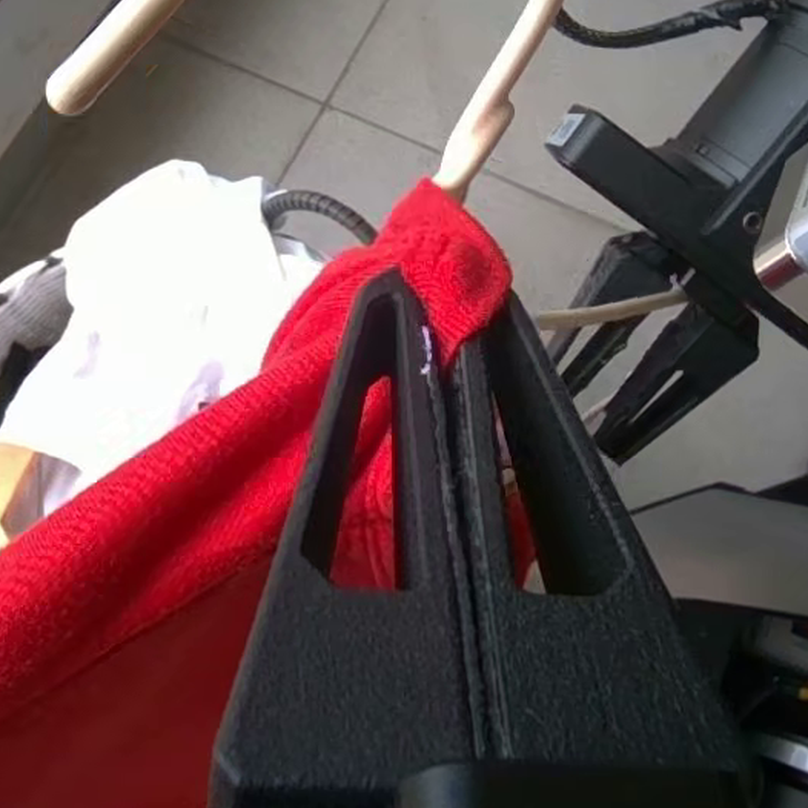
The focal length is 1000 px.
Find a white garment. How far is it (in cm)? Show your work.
Position in the image: (182, 278)
Endpoints: (9, 407), (267, 226)
Span in pixels = sqrt((267 - 9)**2 + (407 - 226)**2) = 315 px
Real span ~ 20.1 cm
Depth = focal length * real span / span in pixels = 1000 * 20.1 / 315 = 63.8 cm
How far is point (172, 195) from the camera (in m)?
0.662
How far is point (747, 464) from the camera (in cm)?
96.8
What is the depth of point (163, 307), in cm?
64.0
